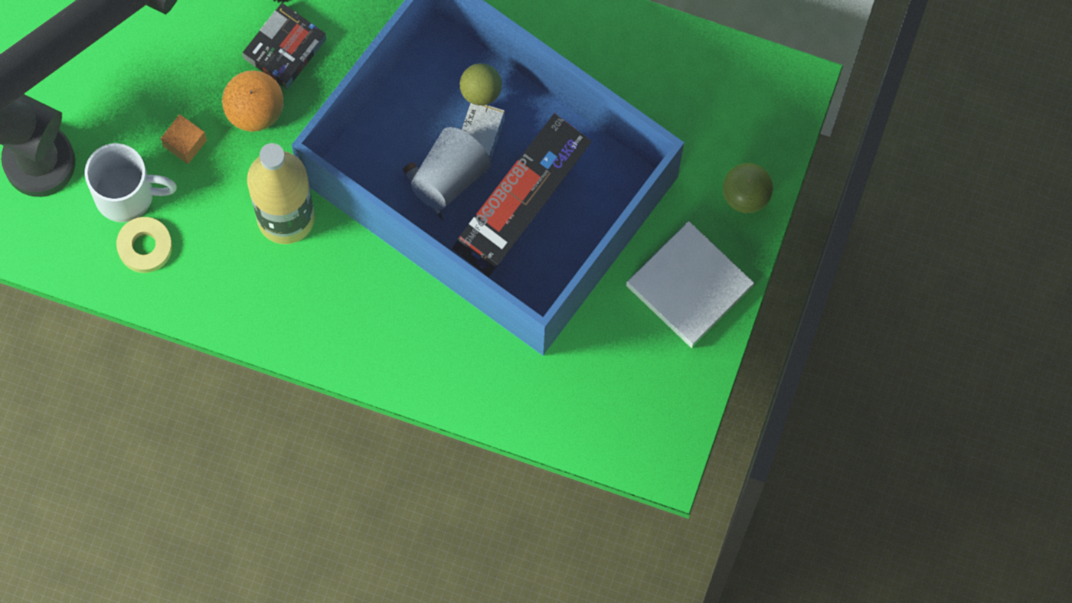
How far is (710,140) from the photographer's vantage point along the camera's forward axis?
484.5 centimetres

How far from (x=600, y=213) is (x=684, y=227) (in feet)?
0.37

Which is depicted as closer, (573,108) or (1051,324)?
(573,108)

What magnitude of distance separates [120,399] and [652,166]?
1089 mm

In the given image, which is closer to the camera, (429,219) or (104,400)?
(429,219)

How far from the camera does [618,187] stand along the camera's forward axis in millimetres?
4826

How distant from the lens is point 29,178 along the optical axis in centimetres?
478.8

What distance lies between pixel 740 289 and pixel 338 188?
0.54m

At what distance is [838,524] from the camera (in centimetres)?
548.7

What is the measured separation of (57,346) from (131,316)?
782mm

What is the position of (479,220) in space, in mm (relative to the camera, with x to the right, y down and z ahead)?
(-71, -103, 4638)

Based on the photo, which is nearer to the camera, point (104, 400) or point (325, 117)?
point (325, 117)

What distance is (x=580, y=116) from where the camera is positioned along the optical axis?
15.904 feet

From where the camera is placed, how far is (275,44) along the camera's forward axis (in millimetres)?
4840

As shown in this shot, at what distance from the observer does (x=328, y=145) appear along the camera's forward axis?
4.81 meters

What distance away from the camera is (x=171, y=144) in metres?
4.79

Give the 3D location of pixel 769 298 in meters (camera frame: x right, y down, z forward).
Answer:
(0.354, -0.005, 5.566)
